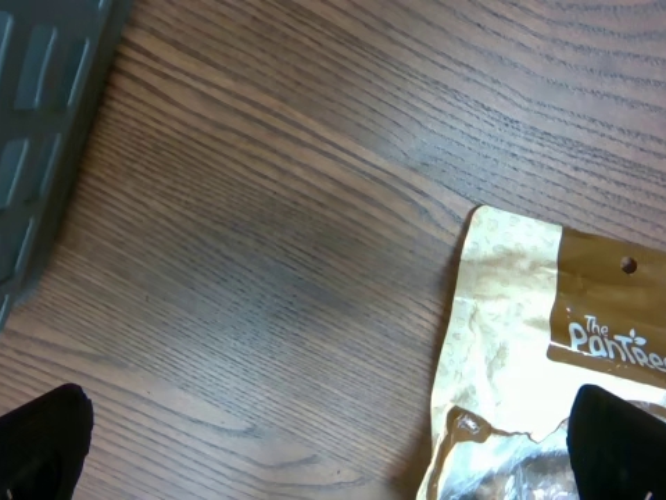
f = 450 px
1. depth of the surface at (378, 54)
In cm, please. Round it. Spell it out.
twenty centimetres
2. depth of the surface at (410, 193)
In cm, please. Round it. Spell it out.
twenty-two centimetres
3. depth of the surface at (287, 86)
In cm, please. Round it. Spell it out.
twenty-one centimetres
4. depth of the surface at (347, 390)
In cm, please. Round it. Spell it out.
twenty-four centimetres
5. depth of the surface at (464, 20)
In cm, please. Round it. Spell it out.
twenty centimetres
